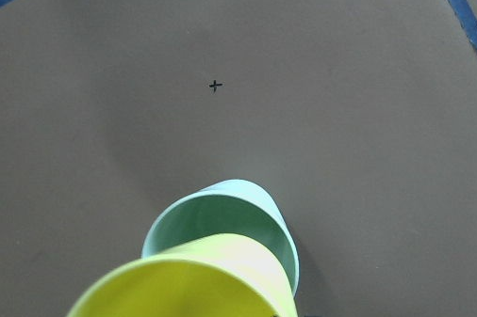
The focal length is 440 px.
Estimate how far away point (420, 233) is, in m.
0.29
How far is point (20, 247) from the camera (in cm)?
30.3
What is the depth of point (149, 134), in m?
0.29
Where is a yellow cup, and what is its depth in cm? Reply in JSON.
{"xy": [221, 284], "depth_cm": 19.6}
